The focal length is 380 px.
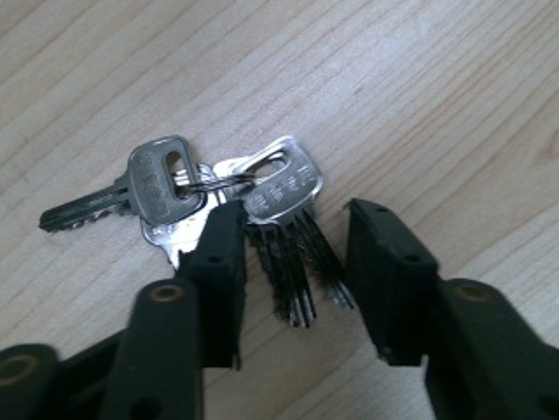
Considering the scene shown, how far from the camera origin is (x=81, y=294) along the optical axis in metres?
0.11

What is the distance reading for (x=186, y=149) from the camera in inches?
4.25

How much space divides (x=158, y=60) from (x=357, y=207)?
0.07 metres

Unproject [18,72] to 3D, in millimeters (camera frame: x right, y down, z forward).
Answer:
(-80, -42, 111)

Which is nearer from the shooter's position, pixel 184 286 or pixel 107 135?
pixel 184 286

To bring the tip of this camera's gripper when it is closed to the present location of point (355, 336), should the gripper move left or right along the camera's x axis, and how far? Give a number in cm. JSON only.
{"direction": "right", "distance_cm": 1.9}

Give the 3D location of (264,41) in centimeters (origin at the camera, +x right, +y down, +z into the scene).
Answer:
(-0.5, -5.0, 11.2)

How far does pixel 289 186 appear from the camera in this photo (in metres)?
0.11

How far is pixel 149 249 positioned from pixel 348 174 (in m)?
0.06

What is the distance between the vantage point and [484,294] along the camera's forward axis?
7.0 cm

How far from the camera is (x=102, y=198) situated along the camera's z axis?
0.358ft

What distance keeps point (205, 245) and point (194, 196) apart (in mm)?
34

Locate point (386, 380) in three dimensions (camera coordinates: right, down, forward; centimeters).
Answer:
(3.1, 5.0, 11.2)

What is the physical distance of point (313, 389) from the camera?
11.1 cm

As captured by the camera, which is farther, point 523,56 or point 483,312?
point 523,56

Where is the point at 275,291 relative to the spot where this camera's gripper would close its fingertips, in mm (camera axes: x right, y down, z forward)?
(-5, 16, -4)

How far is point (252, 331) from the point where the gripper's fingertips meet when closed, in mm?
30

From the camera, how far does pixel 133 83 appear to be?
111 millimetres

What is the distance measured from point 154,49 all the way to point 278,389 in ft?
0.35

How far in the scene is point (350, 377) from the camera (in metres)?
0.11

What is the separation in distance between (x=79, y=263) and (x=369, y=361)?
0.09 meters

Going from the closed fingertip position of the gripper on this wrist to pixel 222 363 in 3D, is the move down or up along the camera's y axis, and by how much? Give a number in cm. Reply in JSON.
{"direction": "down", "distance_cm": 2.3}

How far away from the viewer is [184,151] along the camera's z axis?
4.24 inches

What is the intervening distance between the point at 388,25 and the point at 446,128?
0.114 feet

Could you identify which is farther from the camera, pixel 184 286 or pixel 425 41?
pixel 425 41
